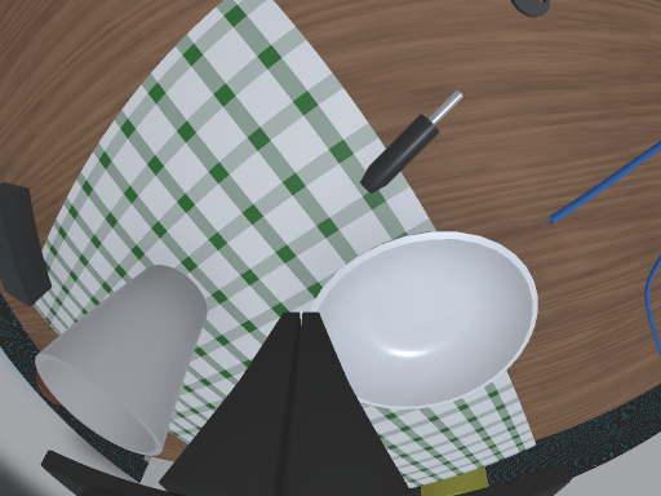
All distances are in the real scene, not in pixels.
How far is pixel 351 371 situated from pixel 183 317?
0.305 feet

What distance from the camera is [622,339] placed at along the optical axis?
0.168m

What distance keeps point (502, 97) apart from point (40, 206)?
283 mm

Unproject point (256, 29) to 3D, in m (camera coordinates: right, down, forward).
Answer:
(-0.030, -0.089, 0.103)

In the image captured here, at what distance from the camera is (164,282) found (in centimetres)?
14.7

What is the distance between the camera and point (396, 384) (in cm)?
16.7

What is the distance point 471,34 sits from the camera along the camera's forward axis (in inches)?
3.88

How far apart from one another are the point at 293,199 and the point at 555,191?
128mm

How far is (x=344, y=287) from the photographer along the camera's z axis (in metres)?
0.140

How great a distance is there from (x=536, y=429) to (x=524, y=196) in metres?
0.252

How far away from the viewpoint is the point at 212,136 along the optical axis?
12.6 cm

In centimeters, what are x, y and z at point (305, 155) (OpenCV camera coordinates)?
(-1.1, -3.9, 12.8)

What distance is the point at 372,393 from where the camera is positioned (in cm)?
16.2

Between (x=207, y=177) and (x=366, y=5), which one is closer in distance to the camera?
(x=366, y=5)

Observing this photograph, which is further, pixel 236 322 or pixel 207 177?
pixel 236 322

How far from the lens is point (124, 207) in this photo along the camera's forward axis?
0.146 metres

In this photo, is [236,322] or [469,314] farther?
[236,322]
